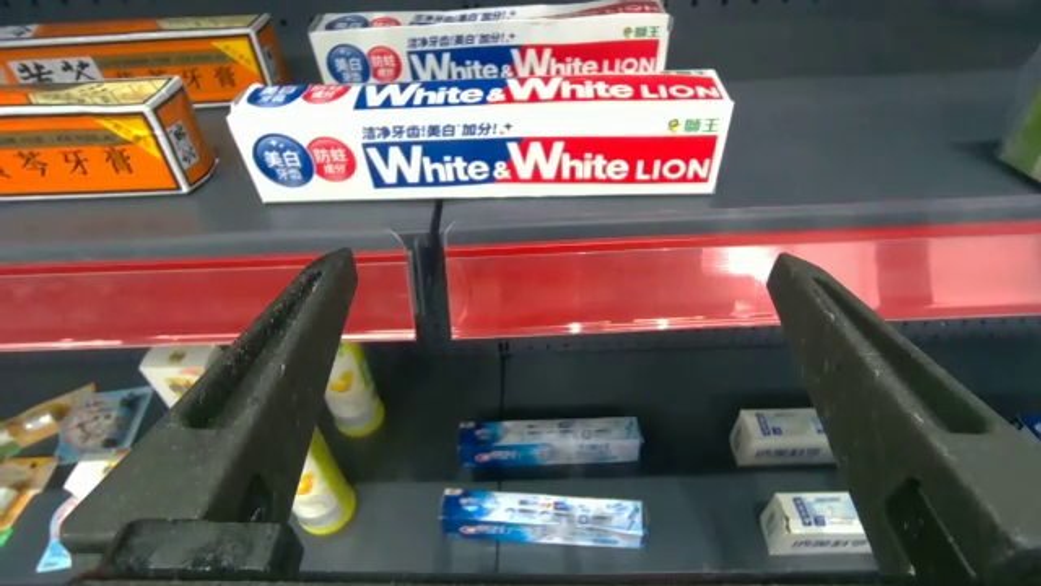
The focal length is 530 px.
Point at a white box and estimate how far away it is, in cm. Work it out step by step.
Location: (480, 147)
Edges: (235, 141), (728, 132)
Size in pixels = sqrt((728 - 235)^2 + (141 - 132)^2) = 493 px
Physical size: about 20.8 cm
Depth = focal length * physical size / size in pixels = 530 * 20.8 / 493 = 22.4 cm
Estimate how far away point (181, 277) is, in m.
0.224
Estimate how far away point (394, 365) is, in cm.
69.5
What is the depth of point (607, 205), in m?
0.235
